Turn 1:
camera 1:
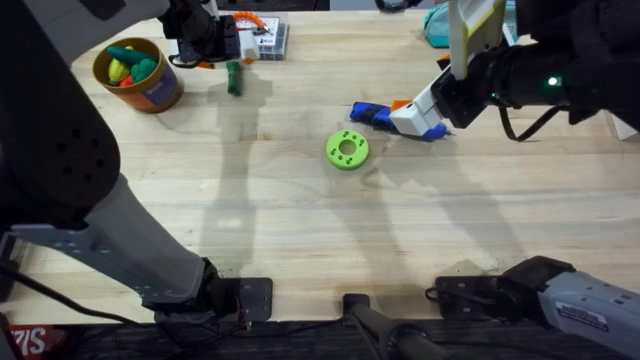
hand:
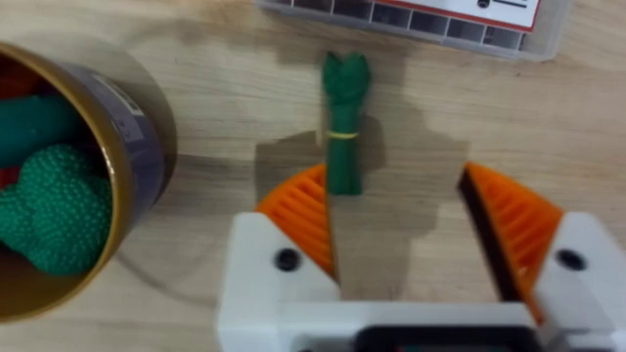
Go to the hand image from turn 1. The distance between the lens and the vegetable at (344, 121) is 229mm.
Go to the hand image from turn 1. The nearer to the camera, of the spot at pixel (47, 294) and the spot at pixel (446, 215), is the spot at pixel (47, 294).
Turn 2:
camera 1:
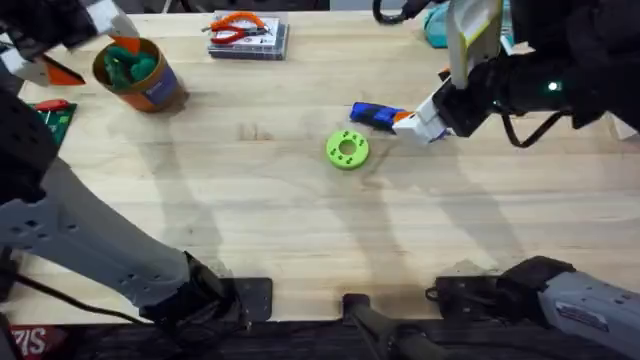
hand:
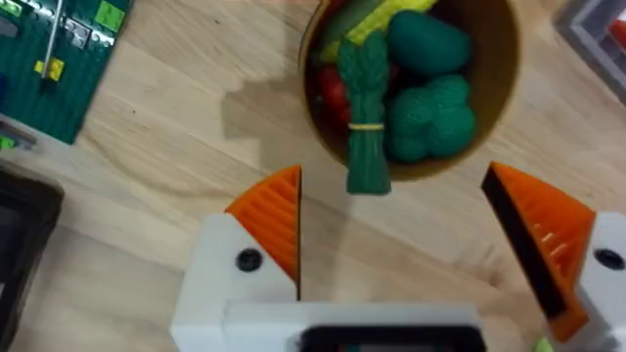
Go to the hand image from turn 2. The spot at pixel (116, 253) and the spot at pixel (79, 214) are 47mm apart.
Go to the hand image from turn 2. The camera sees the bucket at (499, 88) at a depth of 240mm.
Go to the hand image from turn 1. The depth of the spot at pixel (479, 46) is 219mm.
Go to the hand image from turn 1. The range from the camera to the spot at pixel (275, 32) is 231mm.
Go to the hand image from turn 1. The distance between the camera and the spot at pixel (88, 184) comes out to 162mm.
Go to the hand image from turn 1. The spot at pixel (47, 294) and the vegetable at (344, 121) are 184mm apart.
